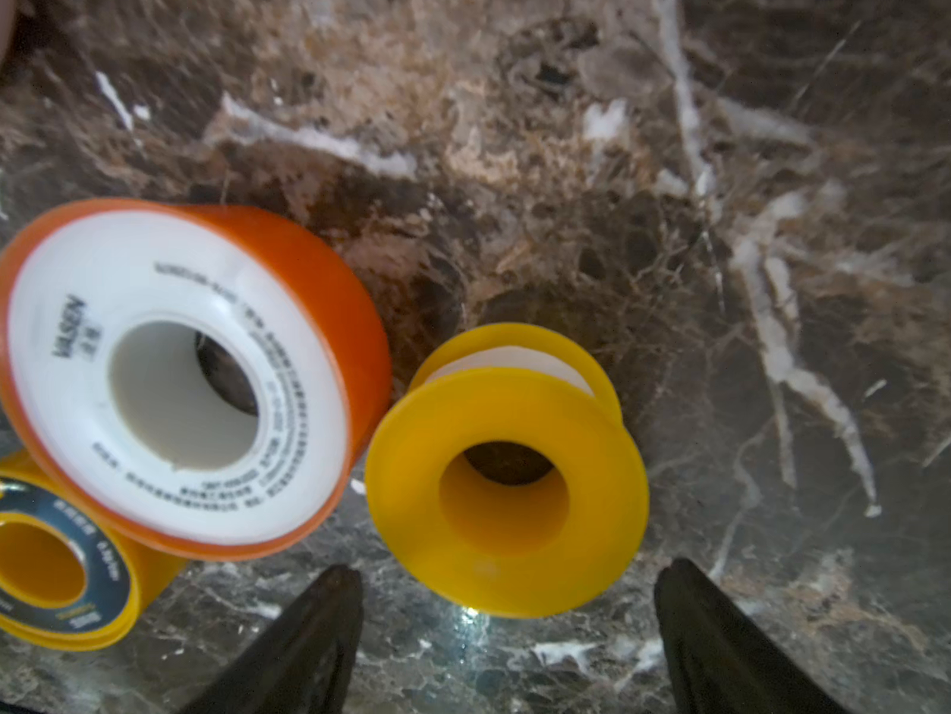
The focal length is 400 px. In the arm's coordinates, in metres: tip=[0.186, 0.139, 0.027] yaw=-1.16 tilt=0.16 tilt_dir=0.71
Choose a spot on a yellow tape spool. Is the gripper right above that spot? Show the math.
Yellow tape spool: pixel (504, 563)
Where the gripper would land: (511, 582)
Offset right in the image ≈ -0.001 m
Offset up in the image ≈ 0.010 m
Image right, in the arm's axes = (cos(yaw), sin(yaw)) = (cos(-1.16), sin(-1.16)) = (0.399, -0.917)
Image up, in the arm's axes = (-sin(yaw), cos(yaw)) = (0.917, 0.399)
Move = offset right × image right + offset up × image up = -0.001 × (0.399, -0.917) + 0.010 × (0.917, 0.399) = (0.009, 0.005) m
Target = tip + move = (0.186, 0.139) + (0.009, 0.005) = (0.195, 0.144) m
Length of the move = √(0.009² + 0.005²) = 0.010 m
Lined up (within 0.02 m)? 0.010 < 0.02, so yes
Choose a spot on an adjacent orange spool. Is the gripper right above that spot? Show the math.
Adjacent orange spool: pixel (298, 370)
Where the gripper would land: (511, 582)
Offset right in the image ≈ -0.041 m
Offset up in the image ≈ 0.051 m
Image right, in the arm's axes = (cos(yaw), sin(yaw)) = (cos(-1.16), sin(-1.16)) = (0.399, -0.917)
Image up, in the arm's axes = (-sin(yaw), cos(yaw)) = (0.917, 0.399)
Move = offset right × image right + offset up × image up = -0.041 × (0.399, -0.917) + 0.051 × (0.917, 0.399) = (0.030, 0.058) m
Target = tip + move = (0.186, 0.139) + (0.030, 0.058) = (0.216, 0.197) m
Length of the move = √(0.030² + 0.058²) = 0.065 m
Lined up (within 0.02 m)? 0.065 ≥ 0.02, so no
